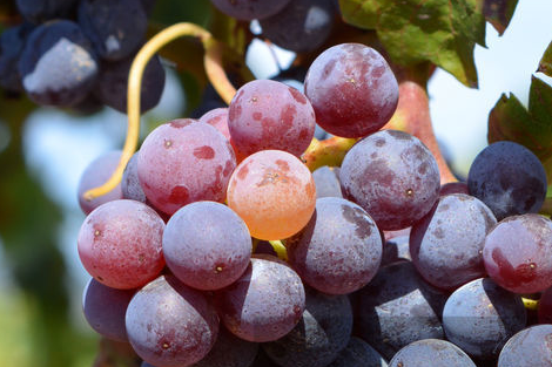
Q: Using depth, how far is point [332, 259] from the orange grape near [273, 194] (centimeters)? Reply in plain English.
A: The distance from point [332, 259] to the orange grape near [273, 194] is 1.6 centimeters.
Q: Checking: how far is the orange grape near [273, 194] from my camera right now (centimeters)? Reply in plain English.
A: The orange grape near [273, 194] is at a depth of 32.1 centimeters.
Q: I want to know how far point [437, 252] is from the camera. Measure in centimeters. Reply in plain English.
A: The z-distance from the camera to point [437, 252] is 33.4 centimeters.
